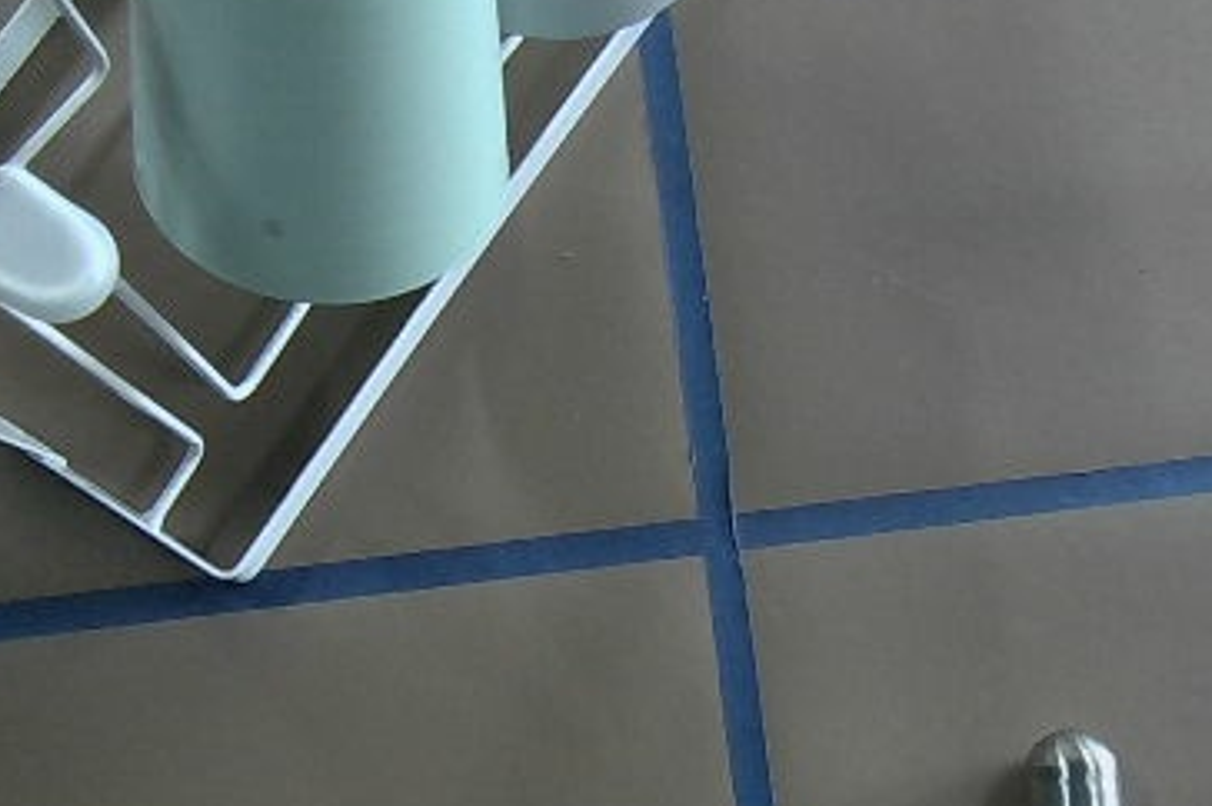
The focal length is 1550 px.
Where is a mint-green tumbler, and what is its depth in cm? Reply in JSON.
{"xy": [317, 108], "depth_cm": 27.4}
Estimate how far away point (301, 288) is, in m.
0.306
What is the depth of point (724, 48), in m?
0.416
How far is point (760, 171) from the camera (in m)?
0.414
